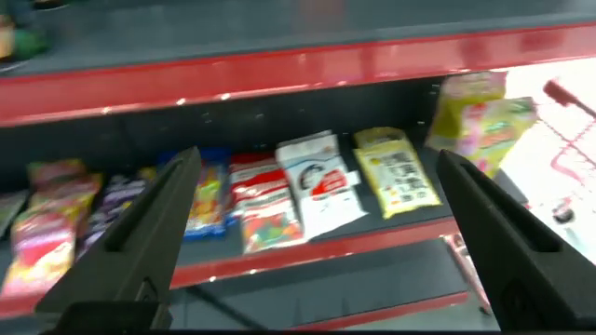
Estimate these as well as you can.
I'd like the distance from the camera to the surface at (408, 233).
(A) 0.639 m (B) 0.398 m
A
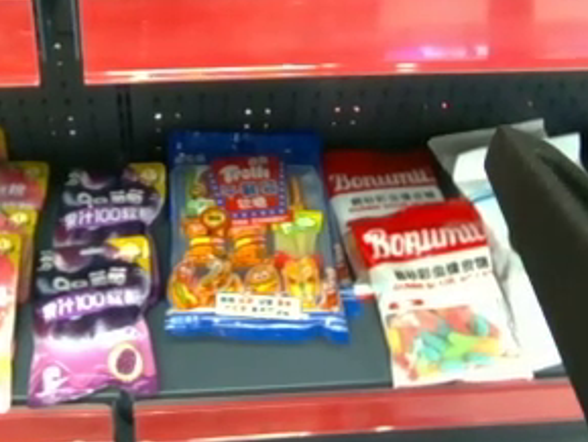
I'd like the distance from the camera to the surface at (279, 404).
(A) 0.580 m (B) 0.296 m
A
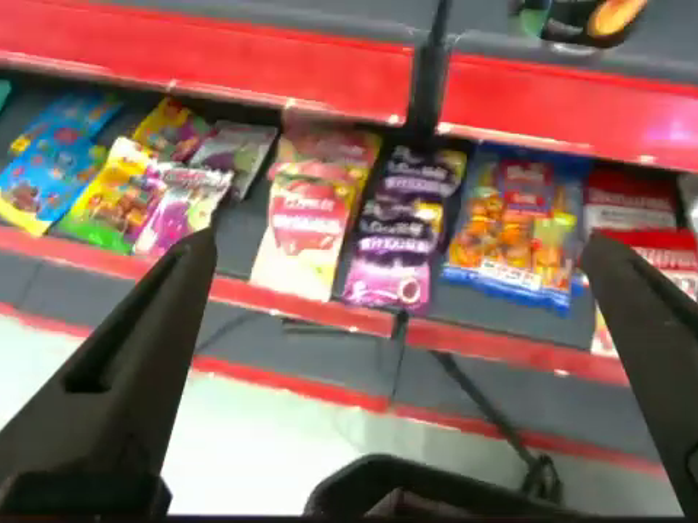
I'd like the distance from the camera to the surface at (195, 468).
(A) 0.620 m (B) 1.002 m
B
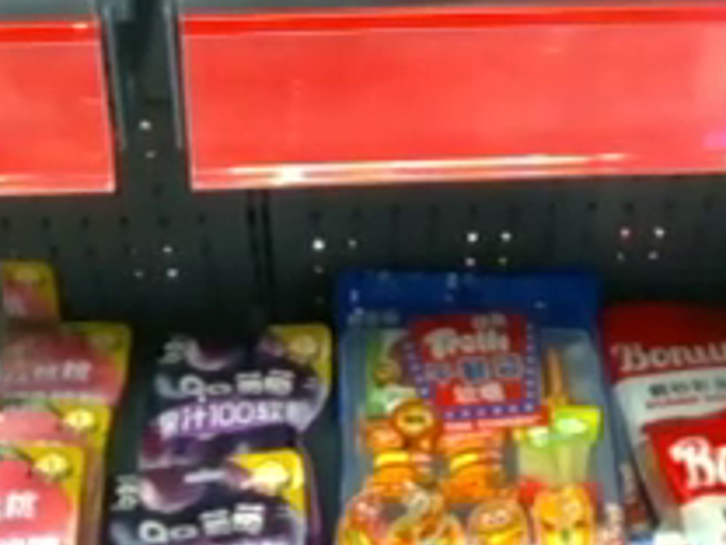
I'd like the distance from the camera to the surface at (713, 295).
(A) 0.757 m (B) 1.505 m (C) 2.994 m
A
